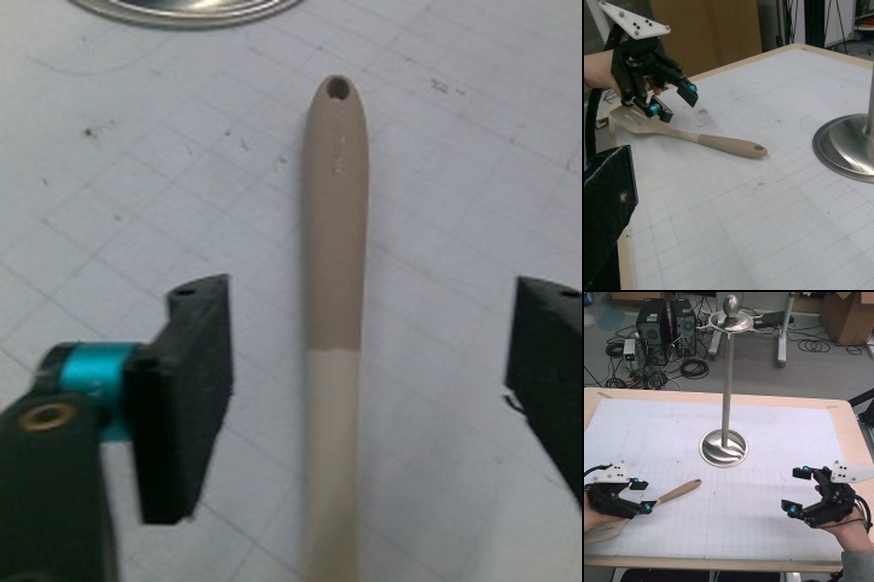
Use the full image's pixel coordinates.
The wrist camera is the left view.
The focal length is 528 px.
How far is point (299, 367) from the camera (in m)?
0.16
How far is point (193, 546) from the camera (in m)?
0.13
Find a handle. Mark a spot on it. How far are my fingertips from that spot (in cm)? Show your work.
Where the fingertips would meet: at (365, 326), depth ≈ 11.4 cm
Handle: at (333, 301), depth ≈ 16.0 cm
Forward = object depth - fingertip depth = 16.0 - 11.4 = 4.6 cm
Right of the fingertips ≈ -0.6 cm
Down from the fingertips ≈ -0.4 cm
Straight-line distance = √(forward² + right² + down²) = √(4.6² + (-0.6)² + (-0.4)²) = 4.7 cm
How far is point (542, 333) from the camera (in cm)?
8.7
